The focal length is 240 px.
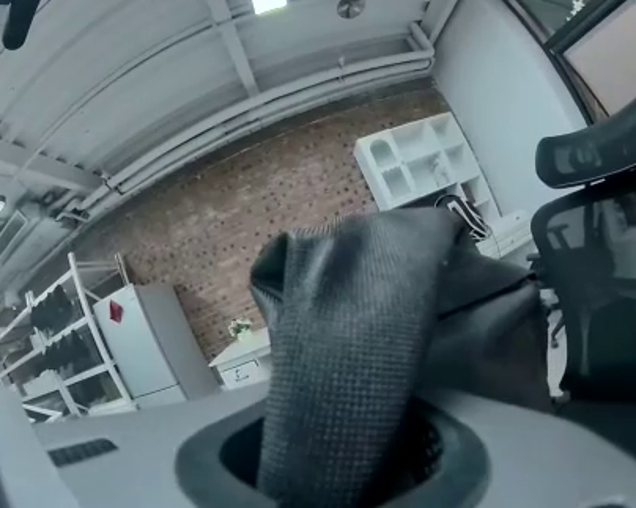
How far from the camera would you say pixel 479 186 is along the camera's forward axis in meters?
1.841

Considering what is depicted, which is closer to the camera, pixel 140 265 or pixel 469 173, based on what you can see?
pixel 469 173

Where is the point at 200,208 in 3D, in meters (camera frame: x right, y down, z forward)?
(-1.119, -0.433, 2.140)

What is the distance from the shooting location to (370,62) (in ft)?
5.632

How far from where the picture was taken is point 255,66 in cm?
174.9

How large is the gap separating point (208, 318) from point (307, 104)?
222.7 cm

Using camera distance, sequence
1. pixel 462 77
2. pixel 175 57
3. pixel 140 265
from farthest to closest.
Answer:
pixel 140 265 > pixel 462 77 > pixel 175 57

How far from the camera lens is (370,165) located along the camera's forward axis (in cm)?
181.0

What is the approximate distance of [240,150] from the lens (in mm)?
2138

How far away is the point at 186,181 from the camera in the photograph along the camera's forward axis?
7.042 feet

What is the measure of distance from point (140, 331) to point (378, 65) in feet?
9.681

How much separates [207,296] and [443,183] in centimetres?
242.0

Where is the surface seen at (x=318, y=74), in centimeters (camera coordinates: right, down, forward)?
(-1.5, -151.7, 173.3)

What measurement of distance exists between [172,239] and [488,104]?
3.195 meters

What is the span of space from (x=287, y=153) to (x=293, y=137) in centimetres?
17.2

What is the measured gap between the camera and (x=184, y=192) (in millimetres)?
2146

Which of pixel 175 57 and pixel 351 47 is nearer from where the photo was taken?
pixel 175 57

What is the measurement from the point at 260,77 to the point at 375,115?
115.8 cm

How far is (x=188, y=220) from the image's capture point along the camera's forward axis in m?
2.141

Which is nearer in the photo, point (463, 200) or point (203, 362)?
point (463, 200)

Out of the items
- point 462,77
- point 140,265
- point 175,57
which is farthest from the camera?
point 140,265

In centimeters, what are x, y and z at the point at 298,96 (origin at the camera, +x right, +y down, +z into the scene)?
(-18.9, -137.5, 185.9)

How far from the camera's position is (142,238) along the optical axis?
2.153 metres
